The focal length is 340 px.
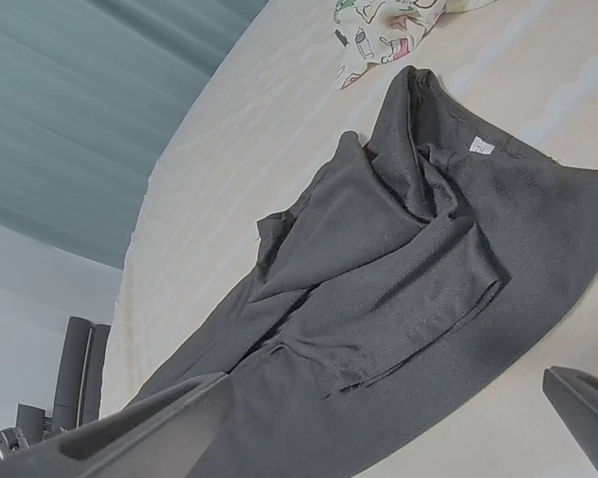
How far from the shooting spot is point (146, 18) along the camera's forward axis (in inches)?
52.31

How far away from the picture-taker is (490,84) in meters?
0.185

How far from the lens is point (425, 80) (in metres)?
0.223

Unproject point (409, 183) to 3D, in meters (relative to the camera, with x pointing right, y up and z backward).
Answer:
(0.068, 0.034, -0.201)

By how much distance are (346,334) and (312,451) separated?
0.080 m

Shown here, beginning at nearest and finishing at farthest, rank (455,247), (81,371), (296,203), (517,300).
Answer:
1. (517,300)
2. (455,247)
3. (296,203)
4. (81,371)

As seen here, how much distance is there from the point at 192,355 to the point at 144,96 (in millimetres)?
1643

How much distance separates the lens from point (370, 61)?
30.5 centimetres

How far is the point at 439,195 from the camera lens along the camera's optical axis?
18.7 centimetres

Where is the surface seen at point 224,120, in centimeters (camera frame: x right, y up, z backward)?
(-16.8, 25.2, -72.7)

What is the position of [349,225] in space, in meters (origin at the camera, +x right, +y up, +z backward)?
(0.034, 0.009, -0.229)

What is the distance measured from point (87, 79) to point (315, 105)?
1682mm

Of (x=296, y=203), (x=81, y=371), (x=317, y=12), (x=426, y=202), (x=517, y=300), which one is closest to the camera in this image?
(x=517, y=300)

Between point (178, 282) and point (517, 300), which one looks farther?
point (178, 282)

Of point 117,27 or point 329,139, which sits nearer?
point 329,139

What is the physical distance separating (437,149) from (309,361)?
0.161 m

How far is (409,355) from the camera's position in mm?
166

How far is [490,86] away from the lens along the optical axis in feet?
0.607

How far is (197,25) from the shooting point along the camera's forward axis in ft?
4.534

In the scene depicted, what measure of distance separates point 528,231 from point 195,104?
1.370m

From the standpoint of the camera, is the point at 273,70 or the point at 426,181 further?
the point at 273,70

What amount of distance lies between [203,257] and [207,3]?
134.6cm

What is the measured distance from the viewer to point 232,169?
549 mm
